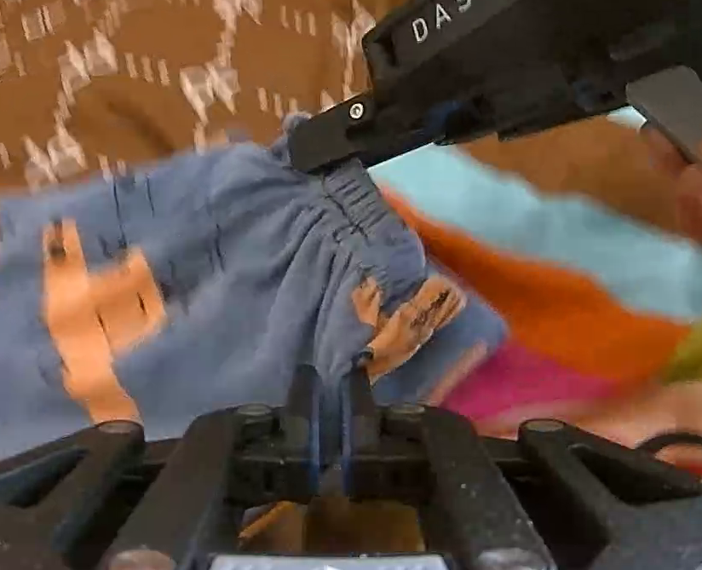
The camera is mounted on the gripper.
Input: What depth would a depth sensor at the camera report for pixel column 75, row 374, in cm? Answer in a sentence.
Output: Looking through the camera, pixel column 75, row 374 is about 16.9 cm away.
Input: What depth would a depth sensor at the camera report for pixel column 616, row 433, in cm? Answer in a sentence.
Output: Looking through the camera, pixel column 616, row 433 is about 17.4 cm away.
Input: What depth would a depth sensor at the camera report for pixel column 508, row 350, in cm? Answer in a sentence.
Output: Looking through the camera, pixel column 508, row 350 is about 20.0 cm away.
